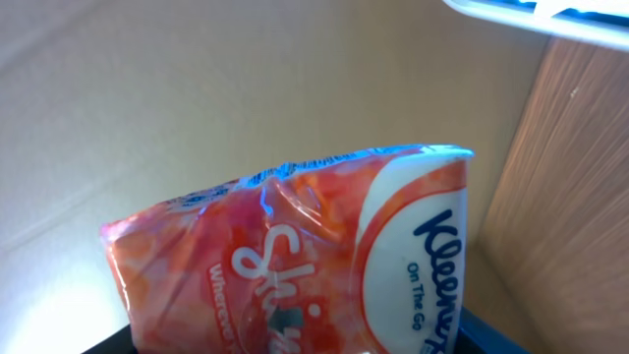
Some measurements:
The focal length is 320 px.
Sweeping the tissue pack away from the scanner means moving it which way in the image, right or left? left
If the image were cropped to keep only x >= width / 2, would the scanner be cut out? no
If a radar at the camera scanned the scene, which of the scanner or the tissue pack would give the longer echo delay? the scanner
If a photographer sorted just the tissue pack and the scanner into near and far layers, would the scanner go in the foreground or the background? the background
